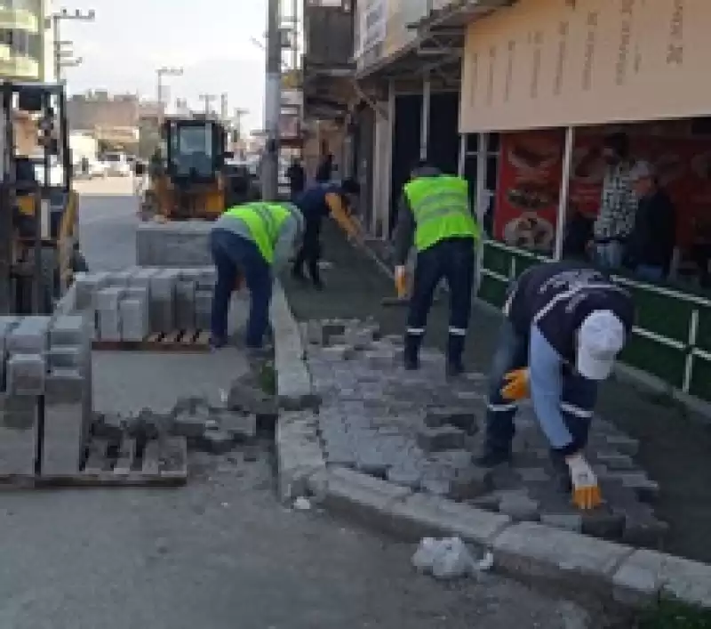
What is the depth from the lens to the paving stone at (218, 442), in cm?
591.4
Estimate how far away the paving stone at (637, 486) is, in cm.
506.6
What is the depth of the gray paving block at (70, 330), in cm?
537.9
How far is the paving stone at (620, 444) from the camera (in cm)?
575.0
